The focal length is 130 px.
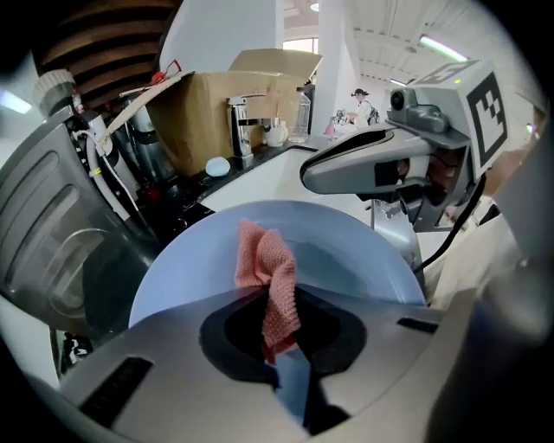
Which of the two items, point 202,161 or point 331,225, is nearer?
point 331,225

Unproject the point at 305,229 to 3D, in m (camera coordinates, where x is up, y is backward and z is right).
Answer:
(-0.009, -0.155, 0.034)

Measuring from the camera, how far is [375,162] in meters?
0.073

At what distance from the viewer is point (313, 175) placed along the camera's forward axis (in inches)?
4.16

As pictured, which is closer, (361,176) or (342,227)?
(361,176)

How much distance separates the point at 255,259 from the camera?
4.26 inches

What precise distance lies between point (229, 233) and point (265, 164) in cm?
30.0

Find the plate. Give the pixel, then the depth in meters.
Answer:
[190,260], 0.120 meters

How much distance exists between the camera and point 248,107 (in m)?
0.322

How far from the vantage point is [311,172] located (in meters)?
0.106

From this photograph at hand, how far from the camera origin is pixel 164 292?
9.2 centimetres

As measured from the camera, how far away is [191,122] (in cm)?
27.4

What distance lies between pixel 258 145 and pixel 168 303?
518 mm

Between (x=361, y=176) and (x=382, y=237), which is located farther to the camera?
(x=382, y=237)

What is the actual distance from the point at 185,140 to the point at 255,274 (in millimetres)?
480

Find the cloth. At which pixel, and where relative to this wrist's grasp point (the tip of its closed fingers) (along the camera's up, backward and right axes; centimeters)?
(267, 278), offset (0.9, 1.1, -1.6)

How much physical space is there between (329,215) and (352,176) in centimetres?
6.5

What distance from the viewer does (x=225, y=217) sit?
0.477ft

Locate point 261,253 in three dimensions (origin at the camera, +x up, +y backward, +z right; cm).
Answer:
(-2.6, -10.7, -1.3)
